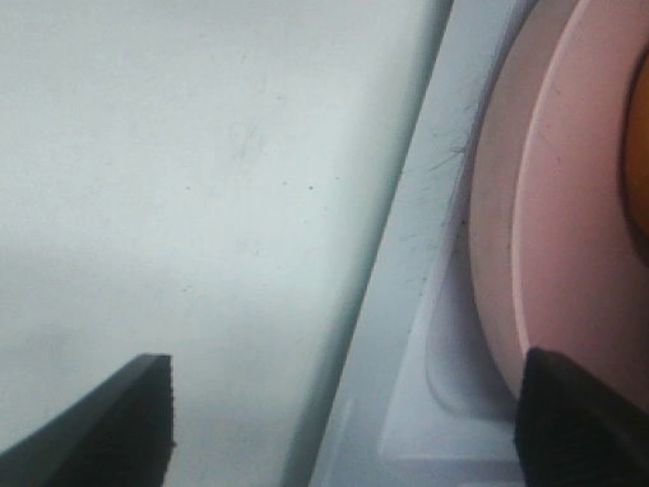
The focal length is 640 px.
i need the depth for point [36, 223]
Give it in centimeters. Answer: roughly 18.2 centimeters
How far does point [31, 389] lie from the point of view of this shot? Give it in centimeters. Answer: roughly 19.0 centimeters
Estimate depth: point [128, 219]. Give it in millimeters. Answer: roughly 196 millimeters
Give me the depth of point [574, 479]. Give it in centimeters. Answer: roughly 9.7 centimeters
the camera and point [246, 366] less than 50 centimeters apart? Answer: yep
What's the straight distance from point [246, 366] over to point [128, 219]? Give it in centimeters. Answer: roughly 6.8 centimeters
